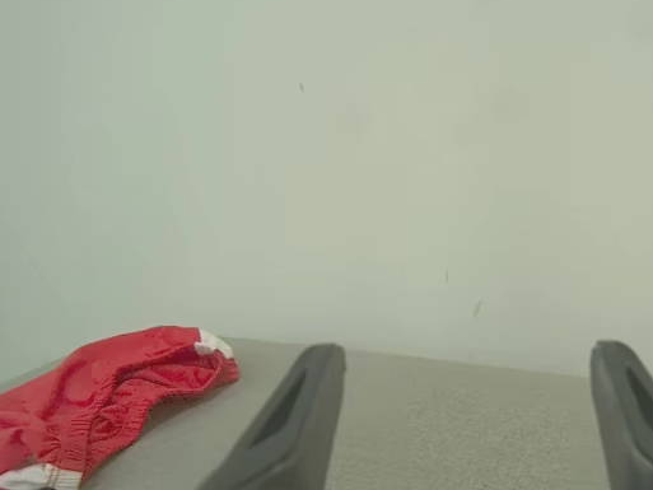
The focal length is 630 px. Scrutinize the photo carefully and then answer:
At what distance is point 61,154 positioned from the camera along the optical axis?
92.4cm

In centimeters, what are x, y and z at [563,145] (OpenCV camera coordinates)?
(20.9, -9.2, 54.7)

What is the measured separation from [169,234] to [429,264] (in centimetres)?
35.6

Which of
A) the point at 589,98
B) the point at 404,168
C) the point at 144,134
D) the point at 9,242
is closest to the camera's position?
the point at 589,98

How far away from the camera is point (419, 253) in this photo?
25.87 inches

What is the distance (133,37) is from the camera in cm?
80.4

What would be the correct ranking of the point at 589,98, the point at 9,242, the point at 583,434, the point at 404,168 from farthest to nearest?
the point at 9,242
the point at 404,168
the point at 589,98
the point at 583,434

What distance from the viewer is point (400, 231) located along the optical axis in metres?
0.664

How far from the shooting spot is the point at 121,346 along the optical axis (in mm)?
590

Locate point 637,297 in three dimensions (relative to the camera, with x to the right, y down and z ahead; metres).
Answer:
(0.283, 0.043, 0.532)

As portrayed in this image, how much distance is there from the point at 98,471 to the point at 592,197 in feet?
1.455

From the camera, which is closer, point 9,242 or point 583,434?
point 583,434

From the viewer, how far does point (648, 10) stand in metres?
0.486

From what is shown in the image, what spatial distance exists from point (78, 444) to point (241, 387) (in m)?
0.128

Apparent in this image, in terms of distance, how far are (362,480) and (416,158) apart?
361mm

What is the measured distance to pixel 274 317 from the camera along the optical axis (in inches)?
31.20

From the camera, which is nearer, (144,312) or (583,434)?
(583,434)

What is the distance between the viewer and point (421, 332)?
67.8cm

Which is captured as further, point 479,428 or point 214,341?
point 214,341

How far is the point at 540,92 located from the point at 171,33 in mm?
419

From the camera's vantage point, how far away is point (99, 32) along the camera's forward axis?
0.831 m

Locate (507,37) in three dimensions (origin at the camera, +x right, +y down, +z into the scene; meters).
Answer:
(0.158, -0.183, 0.558)

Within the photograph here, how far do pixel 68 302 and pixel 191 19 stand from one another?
1.529 ft
